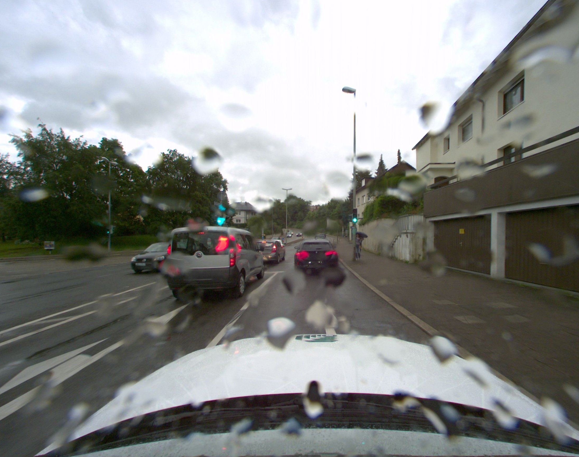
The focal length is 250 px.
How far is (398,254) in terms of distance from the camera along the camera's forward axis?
1433 centimetres

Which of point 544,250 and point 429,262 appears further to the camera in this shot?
point 429,262

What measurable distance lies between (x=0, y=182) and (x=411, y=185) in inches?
1832

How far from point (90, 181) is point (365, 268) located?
138 ft

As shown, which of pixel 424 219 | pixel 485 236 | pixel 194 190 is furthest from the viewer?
pixel 194 190

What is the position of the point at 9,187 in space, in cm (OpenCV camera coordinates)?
(-3385, -492, 3481)

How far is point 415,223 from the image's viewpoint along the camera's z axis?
48.6 feet

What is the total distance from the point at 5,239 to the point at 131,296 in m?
59.9

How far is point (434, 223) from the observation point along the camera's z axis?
40.3ft

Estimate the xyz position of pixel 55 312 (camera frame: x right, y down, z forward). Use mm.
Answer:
(-4993, 1807, 5954)

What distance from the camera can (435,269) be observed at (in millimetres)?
10065

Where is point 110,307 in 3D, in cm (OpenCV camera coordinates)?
(-405, 179, 619)

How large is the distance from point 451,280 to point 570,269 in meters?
2.72

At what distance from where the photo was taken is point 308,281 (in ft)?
30.0

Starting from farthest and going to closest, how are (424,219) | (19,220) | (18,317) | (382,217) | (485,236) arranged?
(19,220)
(382,217)
(424,219)
(485,236)
(18,317)

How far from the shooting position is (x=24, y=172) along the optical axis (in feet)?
124

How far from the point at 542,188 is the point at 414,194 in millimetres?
9250

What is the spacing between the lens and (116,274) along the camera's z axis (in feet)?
42.3

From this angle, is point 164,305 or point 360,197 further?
point 360,197

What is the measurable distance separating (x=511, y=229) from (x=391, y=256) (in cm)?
827

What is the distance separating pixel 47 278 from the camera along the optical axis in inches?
460

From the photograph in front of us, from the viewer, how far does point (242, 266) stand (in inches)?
272

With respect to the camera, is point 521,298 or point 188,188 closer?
point 521,298
